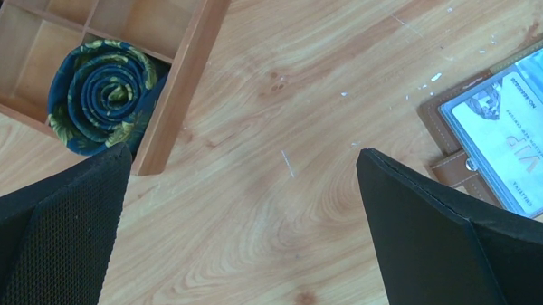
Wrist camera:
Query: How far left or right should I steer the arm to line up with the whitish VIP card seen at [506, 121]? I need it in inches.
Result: 7.2 inches right
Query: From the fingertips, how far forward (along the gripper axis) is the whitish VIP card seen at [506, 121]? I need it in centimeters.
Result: 8.7 centimeters
